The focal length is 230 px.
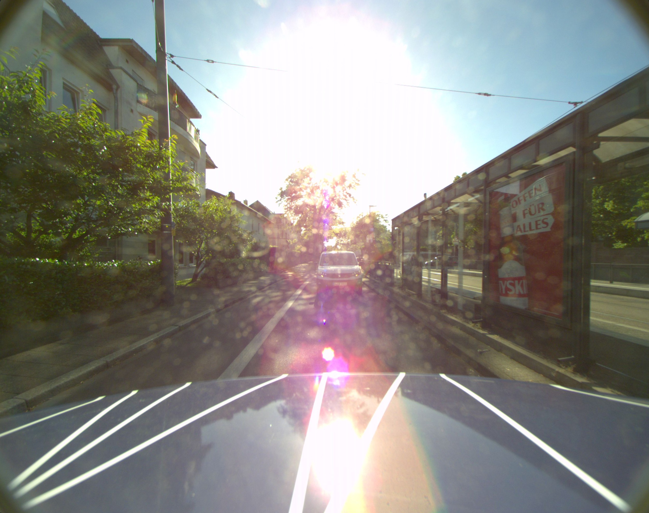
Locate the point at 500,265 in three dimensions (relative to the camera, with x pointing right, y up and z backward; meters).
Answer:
(2.57, -0.09, -3.35)

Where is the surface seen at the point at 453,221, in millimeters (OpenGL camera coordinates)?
(4392, 1295, -7845)

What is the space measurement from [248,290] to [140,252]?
5659mm

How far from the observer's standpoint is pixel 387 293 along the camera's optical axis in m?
9.10

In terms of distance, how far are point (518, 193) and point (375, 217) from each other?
53796 millimetres

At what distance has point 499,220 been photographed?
11.0 ft

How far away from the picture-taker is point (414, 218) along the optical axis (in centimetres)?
668

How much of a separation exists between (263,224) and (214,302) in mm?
27901

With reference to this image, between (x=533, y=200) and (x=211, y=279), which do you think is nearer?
(x=533, y=200)

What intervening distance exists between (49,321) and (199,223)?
23.2 ft

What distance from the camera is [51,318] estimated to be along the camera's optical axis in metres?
3.81

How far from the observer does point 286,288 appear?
1190 centimetres

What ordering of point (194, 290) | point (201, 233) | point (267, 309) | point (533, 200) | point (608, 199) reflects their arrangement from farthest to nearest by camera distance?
point (608, 199)
point (201, 233)
point (194, 290)
point (267, 309)
point (533, 200)

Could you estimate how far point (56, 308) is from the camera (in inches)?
156

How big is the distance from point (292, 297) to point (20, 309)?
681 cm

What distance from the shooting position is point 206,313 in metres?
6.42

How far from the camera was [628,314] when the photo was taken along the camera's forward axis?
655cm

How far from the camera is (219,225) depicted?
39.4 ft

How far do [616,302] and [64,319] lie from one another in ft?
52.9

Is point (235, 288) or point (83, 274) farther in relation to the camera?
point (235, 288)

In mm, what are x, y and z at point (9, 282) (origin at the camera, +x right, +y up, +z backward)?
(-4600, -346, -3317)

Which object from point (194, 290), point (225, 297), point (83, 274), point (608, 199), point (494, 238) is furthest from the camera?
point (608, 199)

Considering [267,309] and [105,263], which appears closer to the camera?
[267,309]
